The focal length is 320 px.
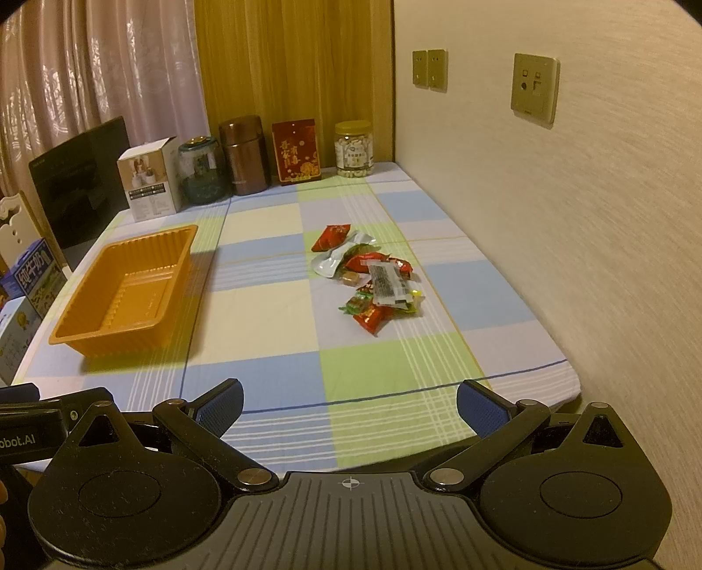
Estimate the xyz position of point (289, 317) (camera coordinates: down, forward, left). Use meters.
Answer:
(0.019, 0.440, 0.082)

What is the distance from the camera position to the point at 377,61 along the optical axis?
2.319 feet

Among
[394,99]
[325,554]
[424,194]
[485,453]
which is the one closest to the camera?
[325,554]

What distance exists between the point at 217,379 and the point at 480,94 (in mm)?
571

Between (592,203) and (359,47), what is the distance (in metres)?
0.734

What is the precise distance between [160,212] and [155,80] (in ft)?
3.725

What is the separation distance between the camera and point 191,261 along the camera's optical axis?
0.570 m

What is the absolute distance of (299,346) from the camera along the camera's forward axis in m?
0.400

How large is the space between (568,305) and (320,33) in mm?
830

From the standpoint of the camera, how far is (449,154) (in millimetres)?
583

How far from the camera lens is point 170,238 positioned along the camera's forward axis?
0.538m

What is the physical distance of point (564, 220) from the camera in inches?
12.84

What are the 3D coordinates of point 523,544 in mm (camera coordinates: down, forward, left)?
(38, 36, -28)

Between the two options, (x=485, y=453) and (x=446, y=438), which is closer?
(x=485, y=453)

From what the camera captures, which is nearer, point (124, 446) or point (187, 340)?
point (124, 446)

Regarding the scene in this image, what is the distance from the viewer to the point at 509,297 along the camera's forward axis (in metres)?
0.444

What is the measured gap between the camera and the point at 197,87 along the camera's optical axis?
1.253 m
